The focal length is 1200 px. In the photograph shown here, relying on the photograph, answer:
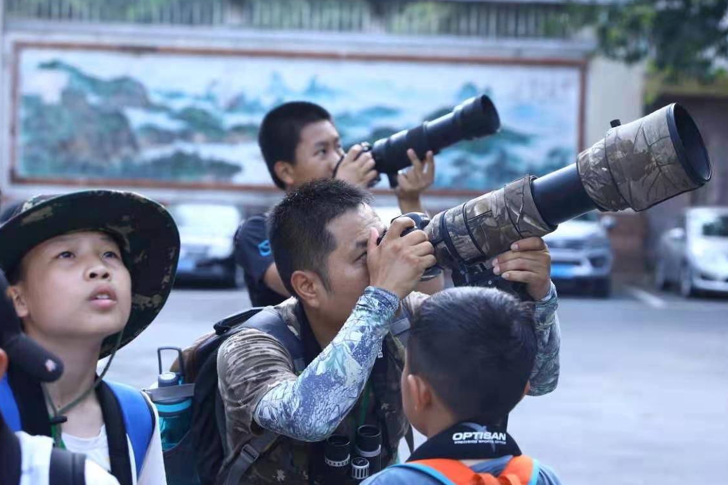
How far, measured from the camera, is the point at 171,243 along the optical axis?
93.6 inches

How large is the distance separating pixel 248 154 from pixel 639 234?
6.49 m

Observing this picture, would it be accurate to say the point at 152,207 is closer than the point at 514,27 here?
Yes

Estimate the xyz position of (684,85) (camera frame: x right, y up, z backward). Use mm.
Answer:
(5415, 2660, -20364)

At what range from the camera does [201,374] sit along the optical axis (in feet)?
8.81

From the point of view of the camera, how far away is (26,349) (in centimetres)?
160

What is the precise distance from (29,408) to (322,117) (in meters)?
2.06

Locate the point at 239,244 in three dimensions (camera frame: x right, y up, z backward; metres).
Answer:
(-0.38, -0.01, -3.67)

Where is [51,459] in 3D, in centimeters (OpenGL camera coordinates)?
(-45, -31, -172)

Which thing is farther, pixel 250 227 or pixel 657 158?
pixel 250 227

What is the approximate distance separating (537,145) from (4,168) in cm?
848

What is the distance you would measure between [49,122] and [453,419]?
59.1 ft

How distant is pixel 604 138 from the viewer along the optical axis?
246 cm

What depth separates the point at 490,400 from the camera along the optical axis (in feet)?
6.62

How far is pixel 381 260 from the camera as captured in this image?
2.42m

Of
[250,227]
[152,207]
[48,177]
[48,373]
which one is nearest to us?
[48,373]

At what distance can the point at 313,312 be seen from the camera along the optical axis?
264 centimetres

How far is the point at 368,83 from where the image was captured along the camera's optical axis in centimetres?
1924

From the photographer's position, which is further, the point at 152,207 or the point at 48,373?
the point at 152,207

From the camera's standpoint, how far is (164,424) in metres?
2.61

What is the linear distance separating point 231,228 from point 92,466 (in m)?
15.0

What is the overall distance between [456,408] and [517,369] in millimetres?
125

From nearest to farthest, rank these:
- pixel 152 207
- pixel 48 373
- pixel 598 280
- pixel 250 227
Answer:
pixel 48 373
pixel 152 207
pixel 250 227
pixel 598 280
